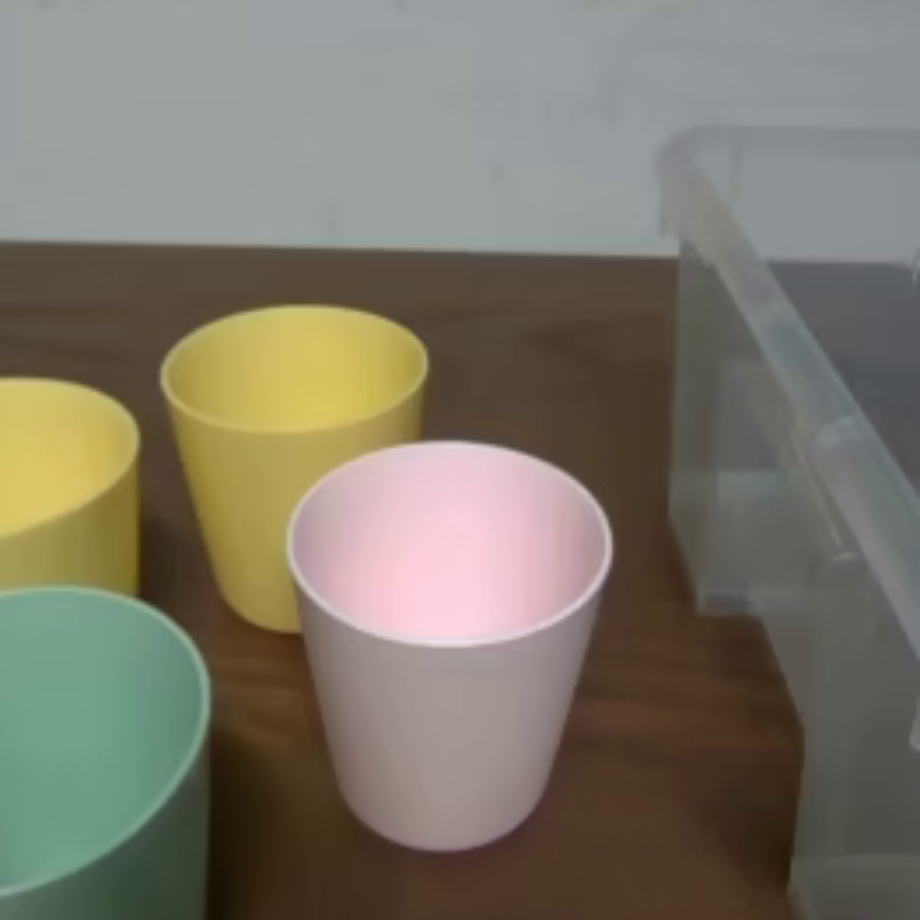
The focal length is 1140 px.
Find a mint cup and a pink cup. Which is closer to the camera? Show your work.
Mint cup: at (36, 697), depth ~ 25.3 cm
Pink cup: at (449, 529), depth ~ 30.4 cm
Depths: 25.3 < 30.4
Closer: mint cup
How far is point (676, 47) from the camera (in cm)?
54.4
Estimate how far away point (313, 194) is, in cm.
58.4
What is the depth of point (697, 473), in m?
0.37
